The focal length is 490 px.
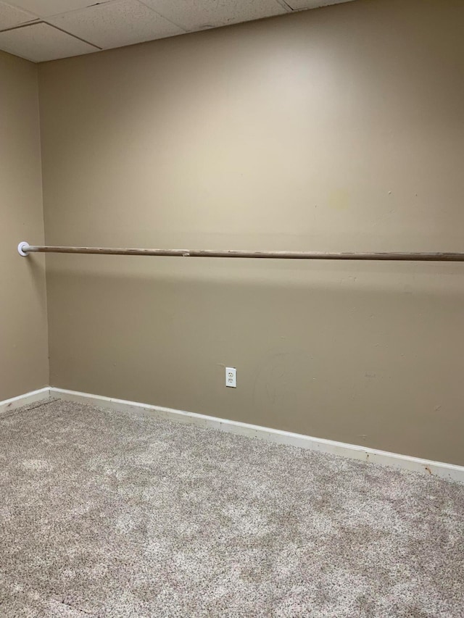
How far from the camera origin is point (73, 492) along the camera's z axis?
6.29ft

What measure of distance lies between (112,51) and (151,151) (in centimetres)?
58

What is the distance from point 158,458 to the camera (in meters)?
2.21

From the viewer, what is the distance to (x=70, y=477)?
2031mm

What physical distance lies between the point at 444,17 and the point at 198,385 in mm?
1963

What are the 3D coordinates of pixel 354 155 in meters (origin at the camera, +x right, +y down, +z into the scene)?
(0.53, -0.66, 2.10)

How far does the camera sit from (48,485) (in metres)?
1.97

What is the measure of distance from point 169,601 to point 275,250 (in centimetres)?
150

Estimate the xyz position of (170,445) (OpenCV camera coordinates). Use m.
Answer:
(-0.30, 0.66, 2.36)

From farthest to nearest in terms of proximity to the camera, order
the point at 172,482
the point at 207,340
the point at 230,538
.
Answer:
the point at 207,340 > the point at 172,482 > the point at 230,538

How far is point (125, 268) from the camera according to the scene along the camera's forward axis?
2.72 metres

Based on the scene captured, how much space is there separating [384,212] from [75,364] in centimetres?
199

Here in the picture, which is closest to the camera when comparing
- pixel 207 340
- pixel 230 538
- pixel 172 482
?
pixel 230 538

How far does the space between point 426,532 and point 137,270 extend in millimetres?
1844

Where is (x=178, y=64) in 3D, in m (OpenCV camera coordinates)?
(-0.27, -1.22, 2.42)

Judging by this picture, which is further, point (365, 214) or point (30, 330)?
point (30, 330)

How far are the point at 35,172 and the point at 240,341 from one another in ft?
5.24

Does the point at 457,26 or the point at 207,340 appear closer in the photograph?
the point at 457,26

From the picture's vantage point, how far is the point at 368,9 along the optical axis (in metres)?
1.99

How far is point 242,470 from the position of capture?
2.11 m

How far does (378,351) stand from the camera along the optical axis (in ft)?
7.05

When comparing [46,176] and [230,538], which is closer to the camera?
[230,538]

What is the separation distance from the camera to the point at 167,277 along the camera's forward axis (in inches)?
103
